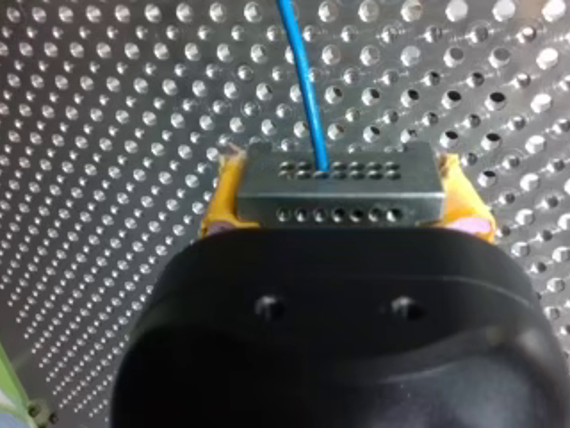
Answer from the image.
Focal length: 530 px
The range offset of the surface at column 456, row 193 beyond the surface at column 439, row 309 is 4.7 centimeters.
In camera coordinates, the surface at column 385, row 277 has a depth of 7.6 centimeters.
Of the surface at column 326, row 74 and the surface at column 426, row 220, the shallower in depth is the surface at column 426, row 220.
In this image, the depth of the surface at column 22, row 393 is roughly 61.0 centimeters.
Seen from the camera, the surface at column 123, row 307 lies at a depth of 45.0 centimeters.
